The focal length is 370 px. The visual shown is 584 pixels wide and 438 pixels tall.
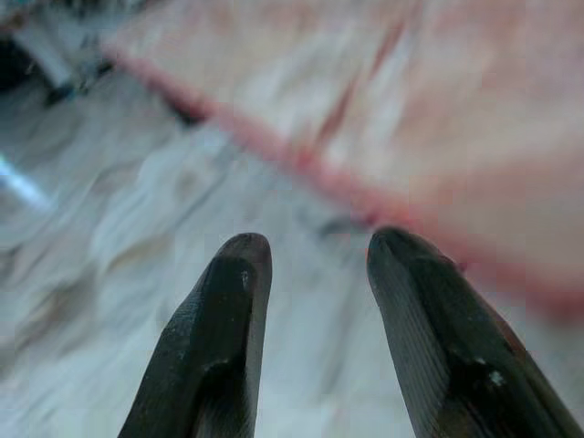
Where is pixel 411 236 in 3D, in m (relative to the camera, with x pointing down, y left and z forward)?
(0.005, -0.029, 0.093)

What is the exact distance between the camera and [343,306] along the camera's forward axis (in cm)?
98.8

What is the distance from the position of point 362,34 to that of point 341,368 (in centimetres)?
78.0

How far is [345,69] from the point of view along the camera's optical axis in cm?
24.9

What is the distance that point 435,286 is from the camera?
6.7 cm

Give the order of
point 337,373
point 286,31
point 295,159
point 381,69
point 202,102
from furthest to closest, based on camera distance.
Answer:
point 337,373
point 286,31
point 202,102
point 381,69
point 295,159

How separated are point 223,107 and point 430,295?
23.7 centimetres

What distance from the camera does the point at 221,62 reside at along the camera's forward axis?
1.121 ft

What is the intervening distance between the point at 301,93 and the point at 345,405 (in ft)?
2.54

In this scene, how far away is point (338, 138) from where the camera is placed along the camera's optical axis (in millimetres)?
198

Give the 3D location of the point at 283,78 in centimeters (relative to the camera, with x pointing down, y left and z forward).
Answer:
(-10.2, 1.0, 27.1)

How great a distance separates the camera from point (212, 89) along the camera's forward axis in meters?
0.30

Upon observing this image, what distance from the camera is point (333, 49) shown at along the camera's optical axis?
10.99 inches

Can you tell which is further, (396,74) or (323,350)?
(323,350)

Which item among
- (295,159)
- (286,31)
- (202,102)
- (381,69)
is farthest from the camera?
(286,31)

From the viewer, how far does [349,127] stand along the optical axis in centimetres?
20.2

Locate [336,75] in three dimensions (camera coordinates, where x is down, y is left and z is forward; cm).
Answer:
(-9.6, -2.7, 24.8)

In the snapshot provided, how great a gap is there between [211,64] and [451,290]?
13.45 inches

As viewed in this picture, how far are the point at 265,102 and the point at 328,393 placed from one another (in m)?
0.78

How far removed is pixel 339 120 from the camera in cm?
20.9

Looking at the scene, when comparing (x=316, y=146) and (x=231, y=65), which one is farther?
(x=231, y=65)

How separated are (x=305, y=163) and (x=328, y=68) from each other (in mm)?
103

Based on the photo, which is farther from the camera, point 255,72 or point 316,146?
point 255,72
